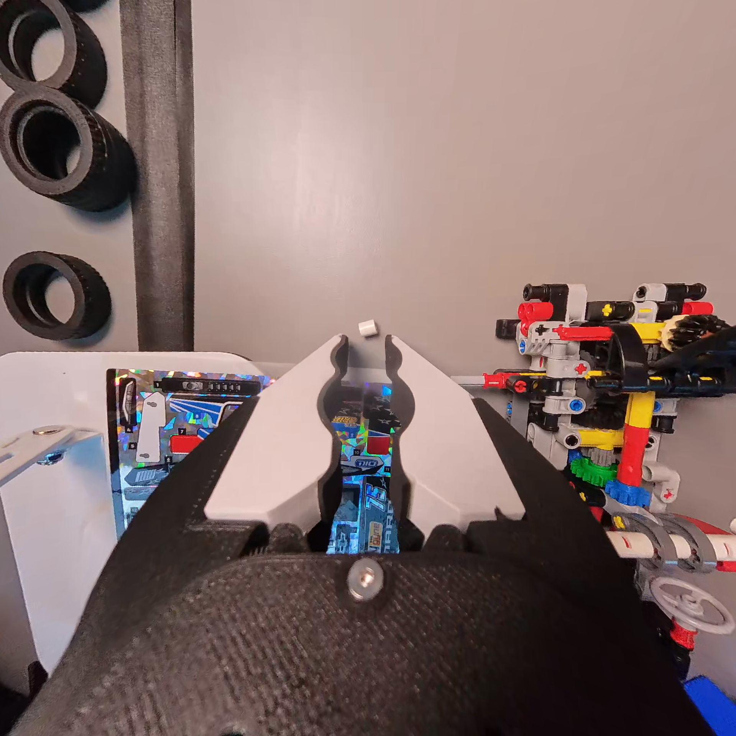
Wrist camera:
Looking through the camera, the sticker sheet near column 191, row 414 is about 161 mm away.
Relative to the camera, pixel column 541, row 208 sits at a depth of 145 mm.
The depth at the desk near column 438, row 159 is 143 mm.
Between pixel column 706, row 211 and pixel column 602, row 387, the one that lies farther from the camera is pixel column 706, row 211.
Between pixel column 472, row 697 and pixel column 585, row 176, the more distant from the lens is pixel column 585, row 176.
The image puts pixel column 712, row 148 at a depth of 137 mm.
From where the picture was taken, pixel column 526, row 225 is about 147 mm away.
